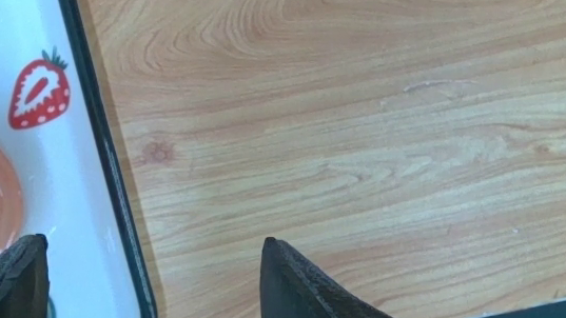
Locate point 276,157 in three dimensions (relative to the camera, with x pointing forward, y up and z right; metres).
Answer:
(0.346, 0.001, -0.005)

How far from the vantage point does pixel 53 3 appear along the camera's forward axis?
328 mm

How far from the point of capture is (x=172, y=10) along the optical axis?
340 millimetres

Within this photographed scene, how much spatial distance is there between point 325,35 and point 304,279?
0.799ft

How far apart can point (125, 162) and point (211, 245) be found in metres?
0.060

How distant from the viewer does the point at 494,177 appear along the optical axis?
1.165 ft

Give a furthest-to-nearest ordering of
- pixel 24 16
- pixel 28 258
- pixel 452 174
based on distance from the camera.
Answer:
pixel 452 174 → pixel 24 16 → pixel 28 258

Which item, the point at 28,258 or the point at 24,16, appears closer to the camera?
the point at 28,258

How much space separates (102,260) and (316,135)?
0.124m

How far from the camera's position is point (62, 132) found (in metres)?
0.332

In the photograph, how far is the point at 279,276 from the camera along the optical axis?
130mm

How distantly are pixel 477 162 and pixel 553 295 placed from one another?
7.4 centimetres

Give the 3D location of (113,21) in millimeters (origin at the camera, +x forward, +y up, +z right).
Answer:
(337, 70, -86)

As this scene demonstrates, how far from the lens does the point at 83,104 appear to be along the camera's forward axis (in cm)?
33.2

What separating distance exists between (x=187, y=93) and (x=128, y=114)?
32mm

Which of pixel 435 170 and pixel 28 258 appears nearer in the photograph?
pixel 28 258

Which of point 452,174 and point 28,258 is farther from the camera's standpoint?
point 452,174

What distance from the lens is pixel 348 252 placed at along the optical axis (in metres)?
0.350

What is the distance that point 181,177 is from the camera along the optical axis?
1.121ft

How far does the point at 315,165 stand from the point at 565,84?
4.89 inches

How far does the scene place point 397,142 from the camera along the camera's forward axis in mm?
351

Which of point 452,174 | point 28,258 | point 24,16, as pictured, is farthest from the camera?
point 452,174

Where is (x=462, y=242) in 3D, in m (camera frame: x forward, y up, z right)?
(0.354, -0.041, 0.085)
